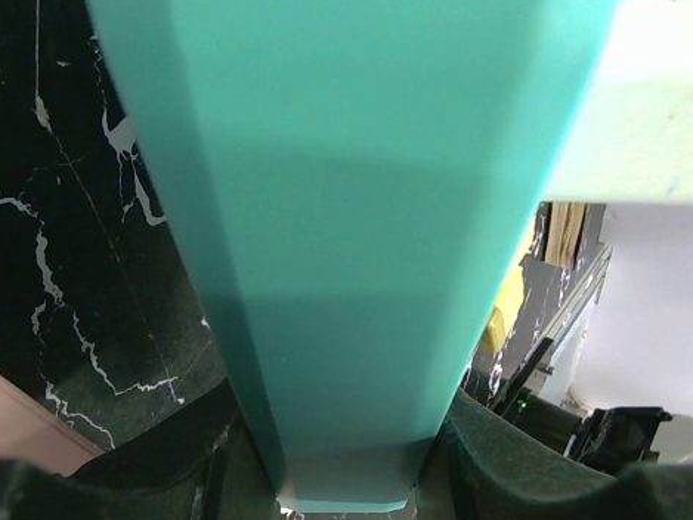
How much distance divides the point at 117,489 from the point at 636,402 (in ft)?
2.880

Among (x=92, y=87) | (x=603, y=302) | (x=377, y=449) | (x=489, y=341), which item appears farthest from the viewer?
(x=603, y=302)

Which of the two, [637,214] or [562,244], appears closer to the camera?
[562,244]

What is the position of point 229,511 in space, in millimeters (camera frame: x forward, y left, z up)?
(79, 16, -35)

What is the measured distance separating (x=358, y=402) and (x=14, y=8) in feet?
0.313

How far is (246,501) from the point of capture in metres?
0.091

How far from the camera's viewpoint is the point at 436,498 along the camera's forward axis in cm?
9.5

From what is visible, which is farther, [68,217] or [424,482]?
[68,217]

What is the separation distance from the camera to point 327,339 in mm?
67

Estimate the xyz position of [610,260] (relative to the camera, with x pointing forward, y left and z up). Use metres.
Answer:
(0.726, -0.334, -0.001)

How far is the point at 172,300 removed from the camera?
0.529 feet

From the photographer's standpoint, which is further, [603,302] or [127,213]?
[603,302]

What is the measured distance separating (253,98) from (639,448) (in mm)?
504

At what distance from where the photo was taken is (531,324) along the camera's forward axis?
0.527 m

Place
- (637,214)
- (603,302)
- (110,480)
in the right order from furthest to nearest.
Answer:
(603,302) → (637,214) → (110,480)

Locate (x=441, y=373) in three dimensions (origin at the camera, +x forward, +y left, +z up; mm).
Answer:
(75, -12, -15)

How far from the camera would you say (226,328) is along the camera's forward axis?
0.217ft

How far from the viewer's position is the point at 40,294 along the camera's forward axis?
12.9cm

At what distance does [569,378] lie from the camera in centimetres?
81.4

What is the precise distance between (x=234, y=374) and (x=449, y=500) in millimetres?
37

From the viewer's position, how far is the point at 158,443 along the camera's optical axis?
0.268 ft

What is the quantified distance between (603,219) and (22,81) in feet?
2.292

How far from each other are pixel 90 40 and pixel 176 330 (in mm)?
80
